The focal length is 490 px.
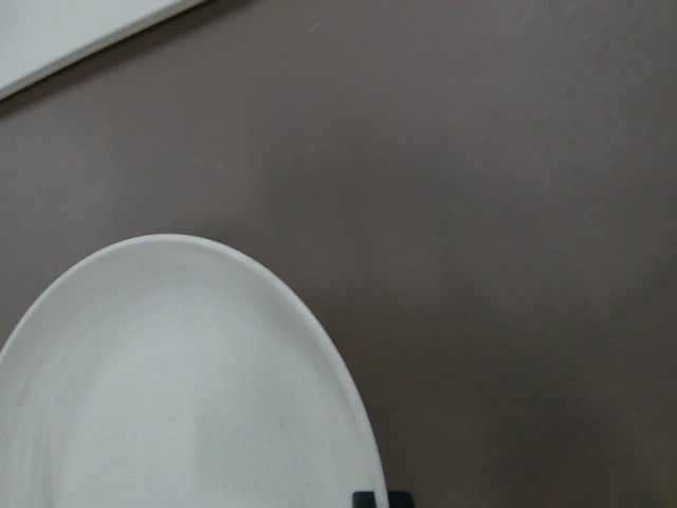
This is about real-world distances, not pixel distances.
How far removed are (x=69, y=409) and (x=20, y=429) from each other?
20mm

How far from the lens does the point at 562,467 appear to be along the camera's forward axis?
0.168m

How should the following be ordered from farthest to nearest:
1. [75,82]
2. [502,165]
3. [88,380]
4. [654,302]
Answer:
[75,82] → [88,380] → [502,165] → [654,302]

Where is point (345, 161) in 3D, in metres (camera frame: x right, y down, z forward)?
(0.003, -0.042, 0.224)

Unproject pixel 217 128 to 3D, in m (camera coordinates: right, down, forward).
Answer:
(-0.065, -0.065, 0.258)

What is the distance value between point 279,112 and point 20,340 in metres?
0.155

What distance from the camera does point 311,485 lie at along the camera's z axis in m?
0.181

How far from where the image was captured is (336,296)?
0.213 meters

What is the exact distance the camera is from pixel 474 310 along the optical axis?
0.189 metres

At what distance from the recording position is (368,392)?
0.199 metres

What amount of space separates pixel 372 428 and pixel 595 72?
16.5cm

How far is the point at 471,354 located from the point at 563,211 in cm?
6.4

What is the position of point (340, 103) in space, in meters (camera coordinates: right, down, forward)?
(0.000, -0.071, 0.232)

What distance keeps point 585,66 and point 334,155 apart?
0.109 m

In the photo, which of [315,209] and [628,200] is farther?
[315,209]

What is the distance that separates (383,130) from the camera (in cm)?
22.0

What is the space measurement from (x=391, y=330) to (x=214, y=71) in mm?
172

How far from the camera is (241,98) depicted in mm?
256

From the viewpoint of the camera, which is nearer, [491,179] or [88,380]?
[491,179]

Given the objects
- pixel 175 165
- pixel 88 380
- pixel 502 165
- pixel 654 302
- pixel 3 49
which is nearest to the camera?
pixel 654 302

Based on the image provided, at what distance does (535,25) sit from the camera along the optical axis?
0.203 meters

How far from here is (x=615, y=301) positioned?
17.2cm

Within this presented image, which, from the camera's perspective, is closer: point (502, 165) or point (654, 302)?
point (654, 302)
